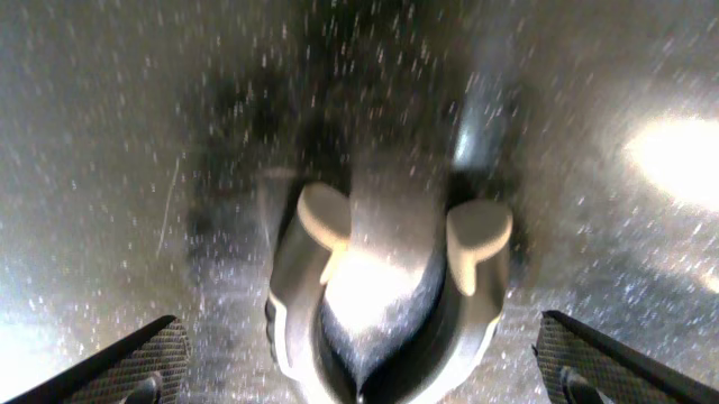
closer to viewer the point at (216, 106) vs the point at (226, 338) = The point at (216, 106)
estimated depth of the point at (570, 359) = 7.7 centimetres
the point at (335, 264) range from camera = 7.8 centimetres
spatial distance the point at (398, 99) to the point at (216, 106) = 3.6 centimetres
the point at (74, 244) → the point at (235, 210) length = 4.3 centimetres
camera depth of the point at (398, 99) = 7.1 centimetres
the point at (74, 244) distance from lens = 8.9 centimetres
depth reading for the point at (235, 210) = 8.5 centimetres
